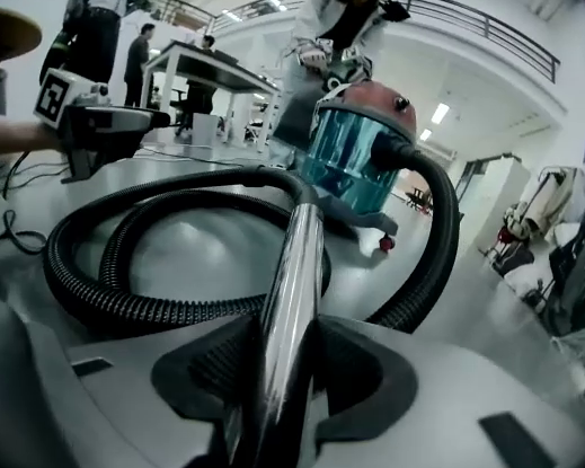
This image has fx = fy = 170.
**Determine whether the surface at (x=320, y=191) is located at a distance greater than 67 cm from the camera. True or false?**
false

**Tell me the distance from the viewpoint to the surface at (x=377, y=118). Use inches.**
roughly 12.8 in

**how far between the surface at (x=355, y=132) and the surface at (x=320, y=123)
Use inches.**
roughly 4.4 in

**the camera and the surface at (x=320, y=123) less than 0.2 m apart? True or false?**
false

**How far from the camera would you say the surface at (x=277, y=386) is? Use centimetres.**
roughly 7.5 cm

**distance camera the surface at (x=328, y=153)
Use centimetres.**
roughly 42.1 cm

